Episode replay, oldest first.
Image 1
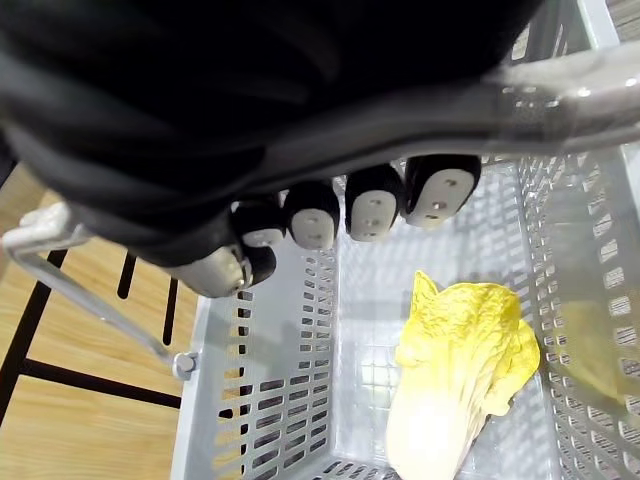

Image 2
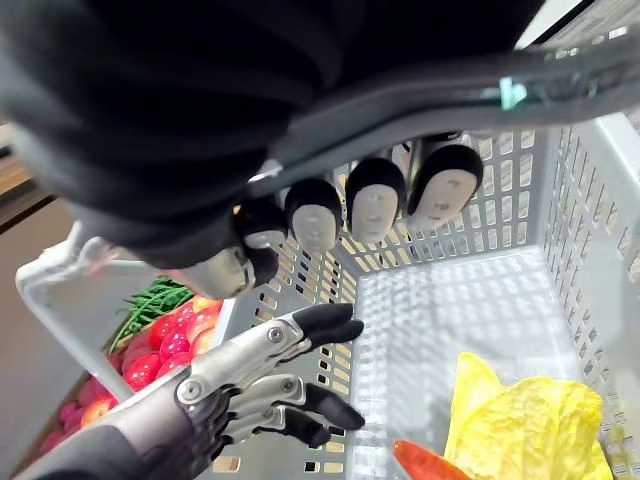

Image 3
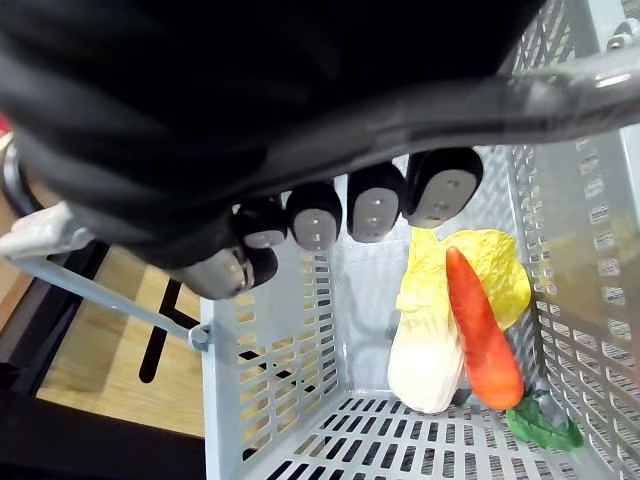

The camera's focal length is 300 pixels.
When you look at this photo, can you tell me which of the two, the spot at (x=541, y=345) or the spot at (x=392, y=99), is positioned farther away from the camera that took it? spot at (x=541, y=345)
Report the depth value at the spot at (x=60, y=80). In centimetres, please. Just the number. 4.1
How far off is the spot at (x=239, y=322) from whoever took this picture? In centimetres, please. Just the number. 22.5
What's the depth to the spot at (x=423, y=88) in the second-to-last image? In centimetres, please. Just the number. 5.9
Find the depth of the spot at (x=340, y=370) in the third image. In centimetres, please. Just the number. 34.6
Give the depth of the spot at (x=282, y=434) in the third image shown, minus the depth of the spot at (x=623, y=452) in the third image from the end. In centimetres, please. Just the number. 11.8
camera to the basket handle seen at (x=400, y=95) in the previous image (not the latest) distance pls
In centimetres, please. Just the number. 6.1
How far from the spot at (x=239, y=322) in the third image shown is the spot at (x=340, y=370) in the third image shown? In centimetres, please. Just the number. 17.1
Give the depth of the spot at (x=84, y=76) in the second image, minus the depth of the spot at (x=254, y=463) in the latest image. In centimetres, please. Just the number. -17.8
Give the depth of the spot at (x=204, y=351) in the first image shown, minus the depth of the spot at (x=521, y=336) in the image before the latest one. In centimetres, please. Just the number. -9.0
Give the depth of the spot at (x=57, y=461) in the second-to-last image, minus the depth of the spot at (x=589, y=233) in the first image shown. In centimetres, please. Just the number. -2.9
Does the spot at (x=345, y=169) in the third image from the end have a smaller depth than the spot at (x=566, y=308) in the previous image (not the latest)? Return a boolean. True
